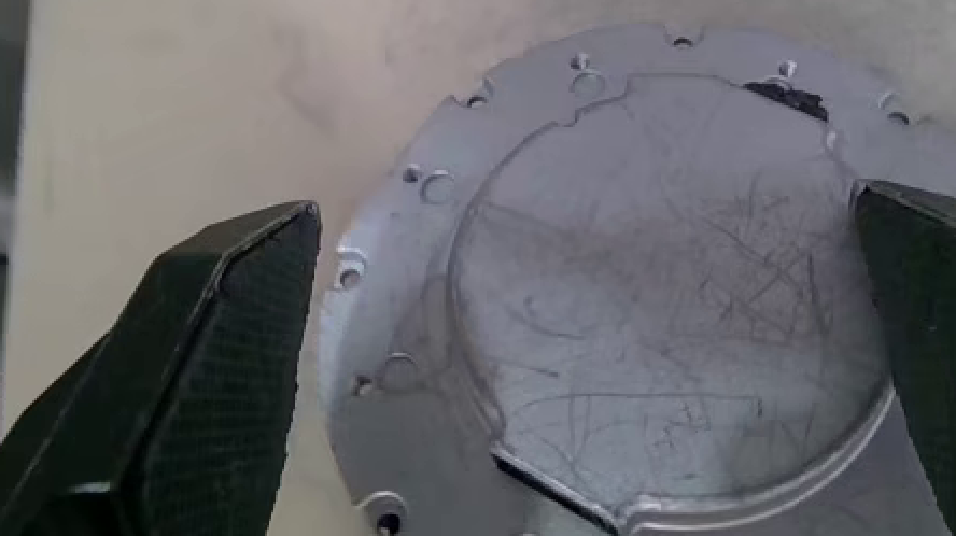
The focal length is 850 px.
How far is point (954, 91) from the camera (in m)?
0.152
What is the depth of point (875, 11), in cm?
16.2
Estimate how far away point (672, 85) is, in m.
0.114
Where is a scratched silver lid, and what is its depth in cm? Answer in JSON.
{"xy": [621, 442], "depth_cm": 9.0}
